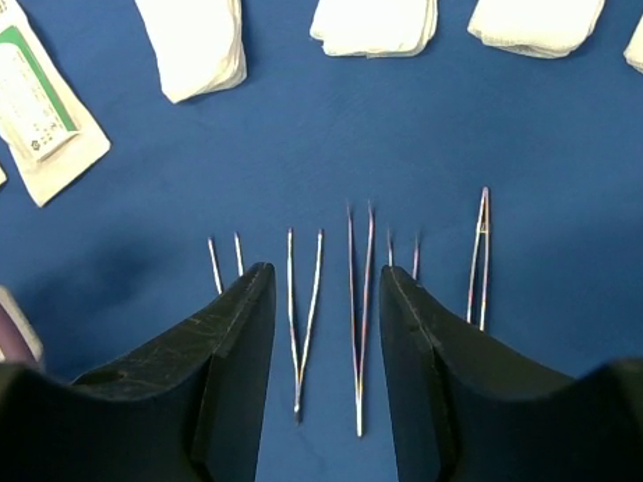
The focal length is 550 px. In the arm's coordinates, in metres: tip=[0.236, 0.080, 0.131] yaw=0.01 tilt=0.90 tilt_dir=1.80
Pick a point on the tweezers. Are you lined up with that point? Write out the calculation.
Tweezers: at (359, 403)
Spot straight below the gripper: (389, 238)
Error right in the image ≈ -0.015 m
Error up in the image ≈ -0.082 m
Image right, in the arm's axes = (cos(yaw), sin(yaw)) = (cos(0.01), sin(0.01)) = (1.000, 0.010)
Image up, in the arm's axes = (-sin(yaw), cos(yaw)) = (-0.010, 1.000)
Move = error right × image right + error up × image up = -0.015 × (1.000, 0.010) + (-0.082) × (-0.010, 1.000) = (-0.014, -0.082) m
Target = tip + move = (0.236, 0.080) + (-0.014, -0.082) = (0.222, -0.002) m
Distance to move = √((-0.014)² + (-0.082)²) = 0.083 m
Lined up (within 0.02 m)? 0.083 ≥ 0.02, so no
